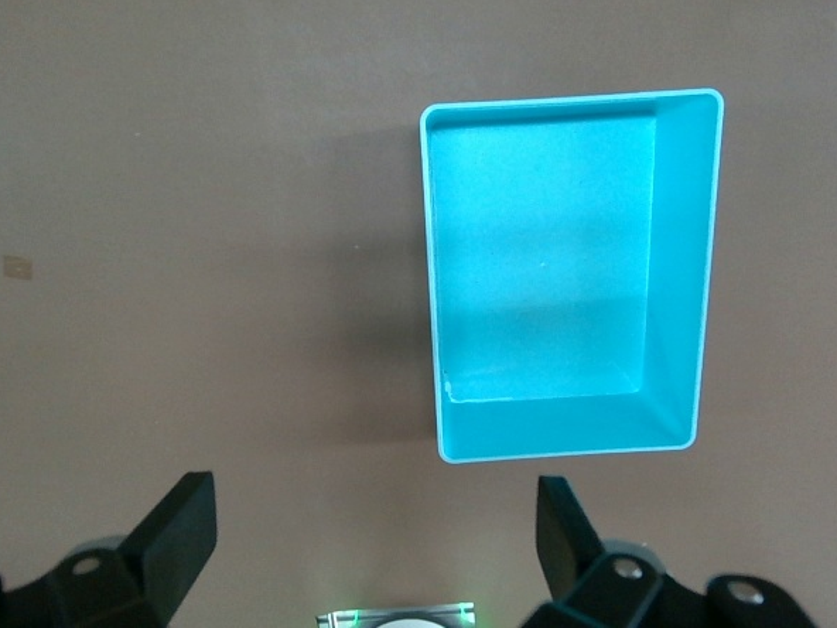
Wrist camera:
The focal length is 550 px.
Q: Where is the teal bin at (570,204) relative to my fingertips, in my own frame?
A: 17 cm to the right, 10 cm up, 40 cm forward
